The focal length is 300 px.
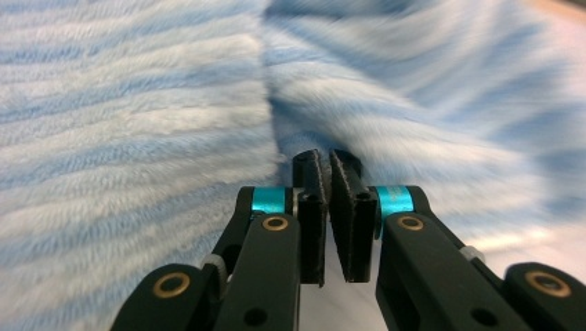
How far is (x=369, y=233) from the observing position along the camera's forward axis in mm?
80

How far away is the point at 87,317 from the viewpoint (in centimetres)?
11.6

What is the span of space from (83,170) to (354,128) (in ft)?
0.41

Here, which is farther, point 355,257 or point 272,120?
point 272,120

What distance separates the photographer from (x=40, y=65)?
175 millimetres

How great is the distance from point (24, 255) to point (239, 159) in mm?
96

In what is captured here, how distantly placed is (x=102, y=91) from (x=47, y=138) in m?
0.04

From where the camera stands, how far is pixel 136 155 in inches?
5.62

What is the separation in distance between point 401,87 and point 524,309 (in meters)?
0.15

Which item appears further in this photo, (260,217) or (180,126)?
(180,126)

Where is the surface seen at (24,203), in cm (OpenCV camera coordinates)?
(-11.9, 1.7, 13.3)

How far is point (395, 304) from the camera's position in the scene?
0.07 meters

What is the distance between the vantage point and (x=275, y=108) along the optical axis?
0.535 feet

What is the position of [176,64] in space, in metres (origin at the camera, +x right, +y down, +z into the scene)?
(-0.070, -0.061, 0.179)

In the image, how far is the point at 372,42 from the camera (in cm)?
19.5

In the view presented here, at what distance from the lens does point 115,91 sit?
0.17 metres

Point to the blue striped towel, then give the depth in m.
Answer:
[125,138], 0.151 m

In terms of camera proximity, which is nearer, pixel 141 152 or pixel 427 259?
pixel 427 259
